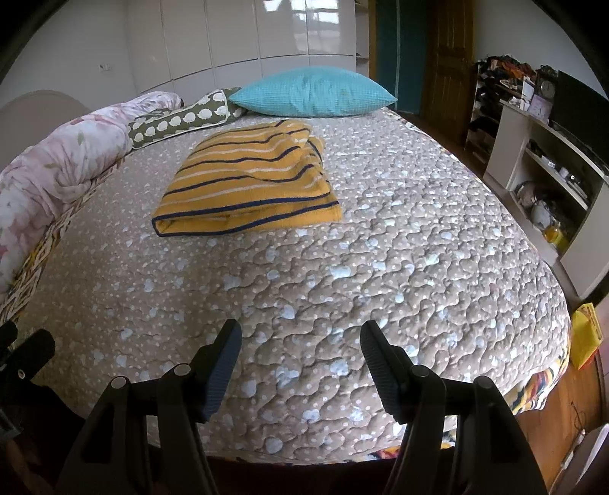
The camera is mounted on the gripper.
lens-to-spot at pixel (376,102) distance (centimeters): 44
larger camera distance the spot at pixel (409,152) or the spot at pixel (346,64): spot at pixel (346,64)
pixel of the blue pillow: (312,91)
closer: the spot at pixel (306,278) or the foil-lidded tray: not visible
